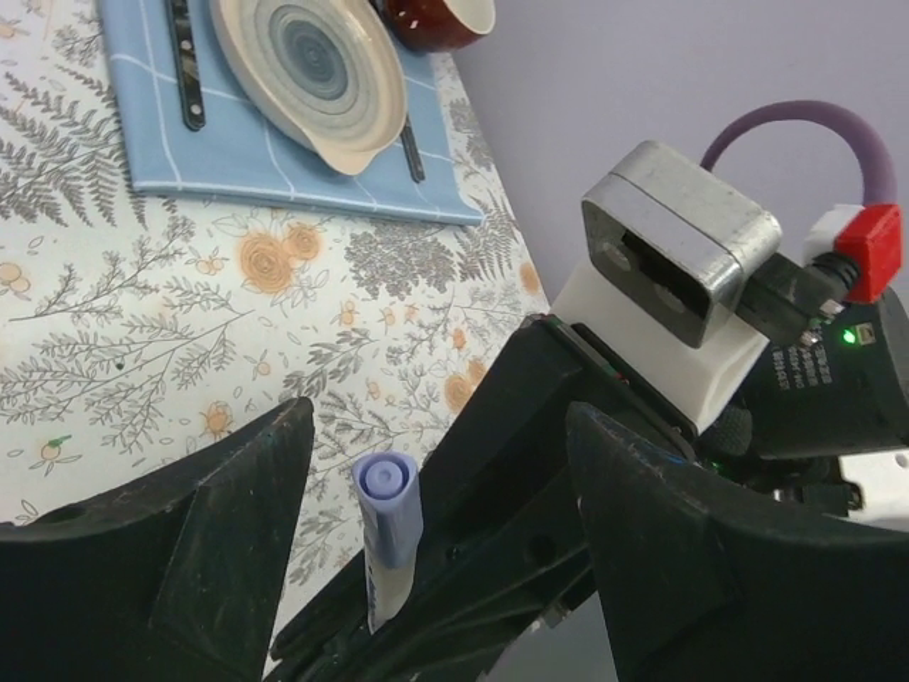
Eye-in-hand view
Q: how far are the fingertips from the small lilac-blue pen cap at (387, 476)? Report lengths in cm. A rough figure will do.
5 cm

